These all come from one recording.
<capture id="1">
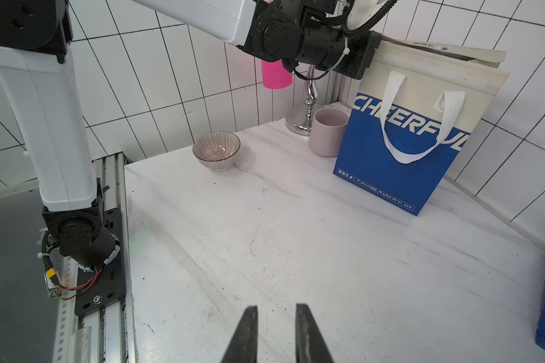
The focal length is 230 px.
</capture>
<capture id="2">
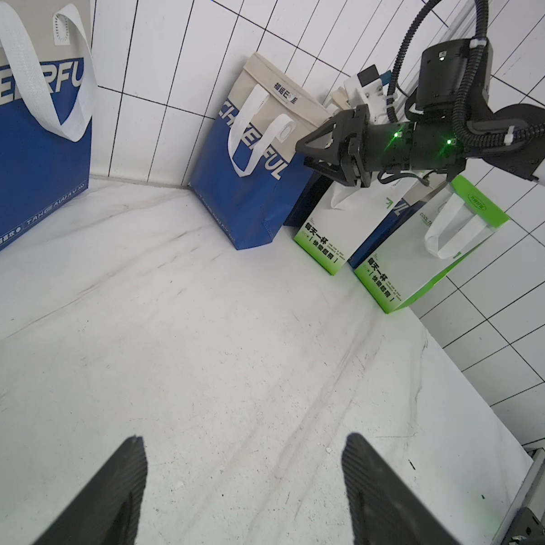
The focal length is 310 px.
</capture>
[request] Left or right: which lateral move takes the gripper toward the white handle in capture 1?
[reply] right
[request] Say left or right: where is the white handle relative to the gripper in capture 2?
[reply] left
